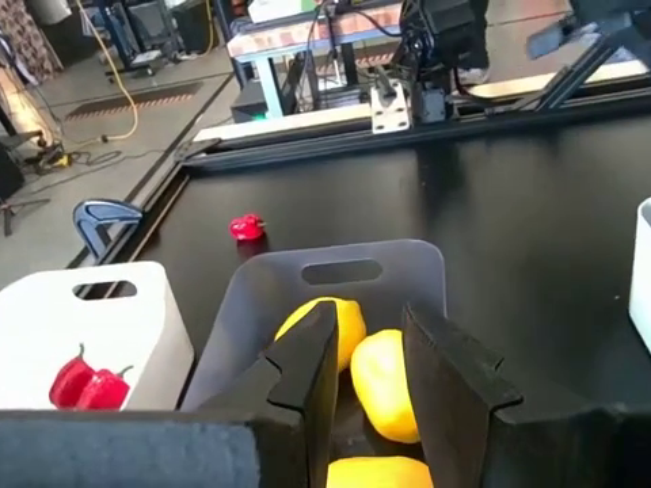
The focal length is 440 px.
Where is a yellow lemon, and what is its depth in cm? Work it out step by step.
Position in the image: (377, 368)
Opposite edges: (373, 334), (391, 440)
Size in the image = sqrt((391 - 373)^2 + (440 - 334)^2) = 108 px
Physical size ≈ 5.9 cm
Distance from the camera = focal length * physical size / size in the image = 440 * 5.9 / 108 = 24.0 cm
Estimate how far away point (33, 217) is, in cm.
271.4
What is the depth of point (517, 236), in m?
0.396
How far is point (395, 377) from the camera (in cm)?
24.2
